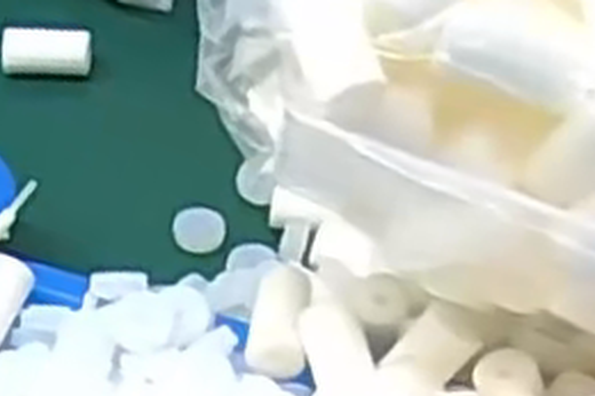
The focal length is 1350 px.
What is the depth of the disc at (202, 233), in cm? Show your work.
Endpoints: (171, 230), (226, 230)
Actual size ≈ 2.3 cm
Size in pixels = 226 − 171 = 55 px
Depth = focal length × actual size ÷ size in pixels = 1350 × 2.3 ÷ 55 = 56.5 cm
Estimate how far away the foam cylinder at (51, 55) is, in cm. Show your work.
Endpoints: (0, 50), (92, 54)
Actual size ≈ 4.4 cm
Size in pixels = √((92 − 0)² + (54 − 50)²) = 92 px
Depth = focal length × actual size ÷ size in pixels = 1350 × 4.4 ÷ 92 = 64.6 cm
